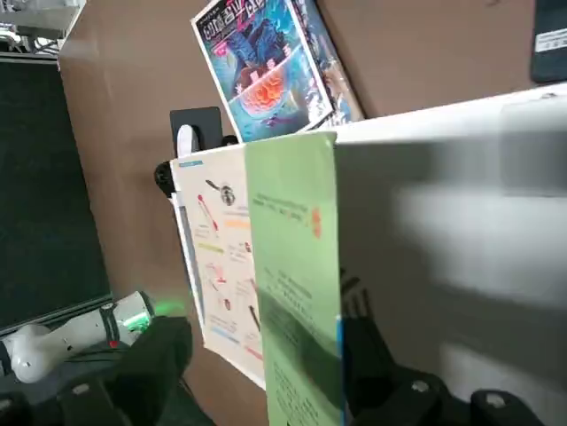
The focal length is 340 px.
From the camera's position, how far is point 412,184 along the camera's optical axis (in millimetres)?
188

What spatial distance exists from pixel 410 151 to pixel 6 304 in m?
1.950

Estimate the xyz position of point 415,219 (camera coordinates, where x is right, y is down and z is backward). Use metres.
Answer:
(0.072, 0.002, -0.192)

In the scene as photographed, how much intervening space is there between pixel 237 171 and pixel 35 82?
5.598 feet

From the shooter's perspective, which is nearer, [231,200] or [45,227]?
[231,200]

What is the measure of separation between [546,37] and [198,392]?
42.87 inches

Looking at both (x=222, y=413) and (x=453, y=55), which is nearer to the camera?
(x=453, y=55)

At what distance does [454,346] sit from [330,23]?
0.317 metres

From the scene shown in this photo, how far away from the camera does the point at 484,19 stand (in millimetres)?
244

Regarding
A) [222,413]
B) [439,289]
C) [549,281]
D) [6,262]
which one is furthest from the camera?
[6,262]

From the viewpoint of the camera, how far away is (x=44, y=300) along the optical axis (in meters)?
1.625

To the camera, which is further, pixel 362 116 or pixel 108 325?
pixel 108 325

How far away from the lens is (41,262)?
160.1 centimetres

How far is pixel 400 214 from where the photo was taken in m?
0.199

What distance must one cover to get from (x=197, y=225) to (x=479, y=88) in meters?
0.307

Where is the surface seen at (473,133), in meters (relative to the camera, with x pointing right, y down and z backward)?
(0.087, -0.038, -0.158)

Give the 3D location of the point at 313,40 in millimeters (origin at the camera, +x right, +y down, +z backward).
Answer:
(28, -185, -359)

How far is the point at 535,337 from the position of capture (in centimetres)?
15.5

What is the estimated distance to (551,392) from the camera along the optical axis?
0.155 metres

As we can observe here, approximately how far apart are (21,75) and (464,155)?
6.216 ft

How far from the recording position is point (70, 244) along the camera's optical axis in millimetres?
1668

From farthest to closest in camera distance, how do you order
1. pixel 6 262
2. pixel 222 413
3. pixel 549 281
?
pixel 6 262 → pixel 222 413 → pixel 549 281

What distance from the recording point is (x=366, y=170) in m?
0.211
